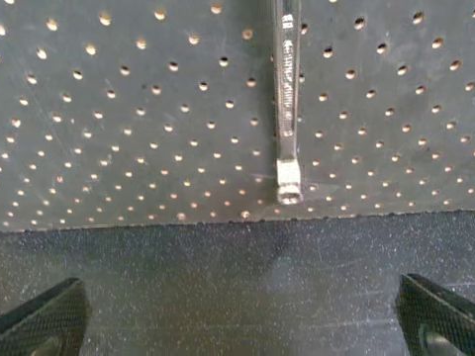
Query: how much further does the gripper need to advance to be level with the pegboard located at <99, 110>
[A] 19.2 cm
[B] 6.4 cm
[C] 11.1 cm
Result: [C] 11.1 cm
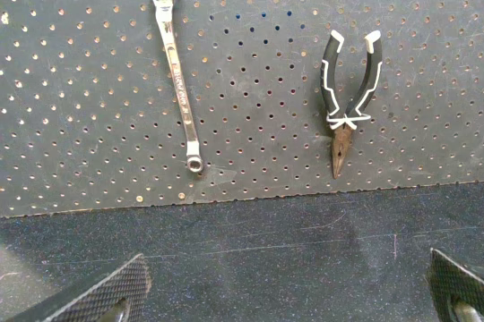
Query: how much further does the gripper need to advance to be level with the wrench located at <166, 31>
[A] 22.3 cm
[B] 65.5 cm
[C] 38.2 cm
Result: [A] 22.3 cm
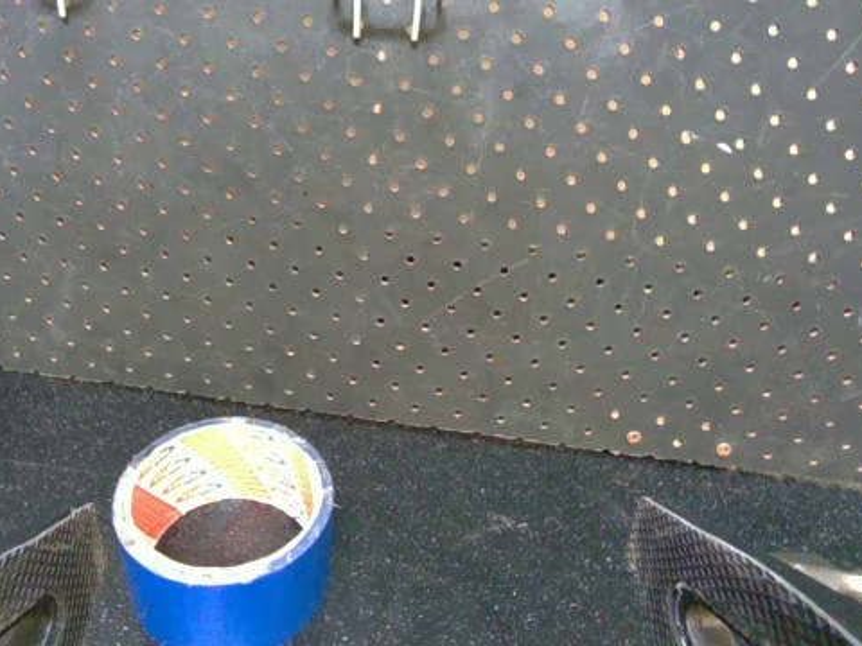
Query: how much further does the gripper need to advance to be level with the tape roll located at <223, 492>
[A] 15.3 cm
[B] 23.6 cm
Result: [A] 15.3 cm
